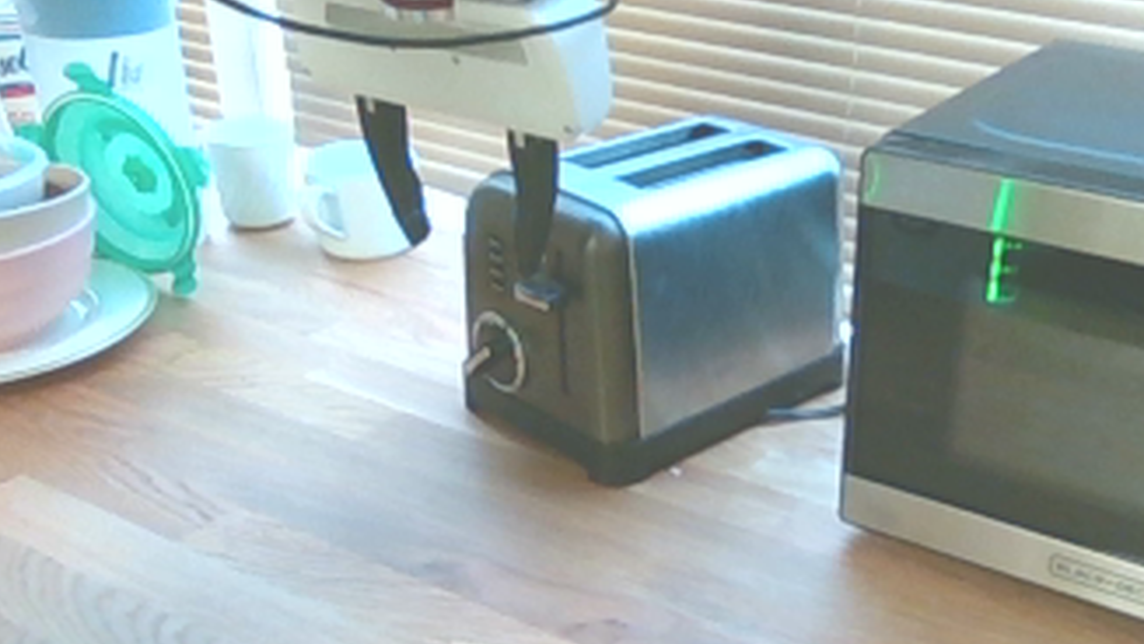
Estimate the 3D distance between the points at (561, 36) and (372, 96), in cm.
16.2
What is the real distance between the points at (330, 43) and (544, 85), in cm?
15.0
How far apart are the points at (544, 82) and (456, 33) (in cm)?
6.0
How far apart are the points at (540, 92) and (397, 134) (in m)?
0.126
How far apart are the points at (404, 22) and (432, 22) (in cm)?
2.1
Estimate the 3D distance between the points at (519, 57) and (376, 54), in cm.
10.3
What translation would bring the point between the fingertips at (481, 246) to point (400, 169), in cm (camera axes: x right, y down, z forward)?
-4.5, -4.3, -1.6
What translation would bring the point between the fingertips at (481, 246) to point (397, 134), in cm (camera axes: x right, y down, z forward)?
-4.4, -6.1, -3.1
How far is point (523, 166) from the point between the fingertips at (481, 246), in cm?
8.5
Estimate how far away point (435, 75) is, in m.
0.766
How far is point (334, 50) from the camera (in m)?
0.796
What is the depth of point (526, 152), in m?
0.772
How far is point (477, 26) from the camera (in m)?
0.735
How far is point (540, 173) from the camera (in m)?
0.781
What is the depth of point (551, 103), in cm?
73.4
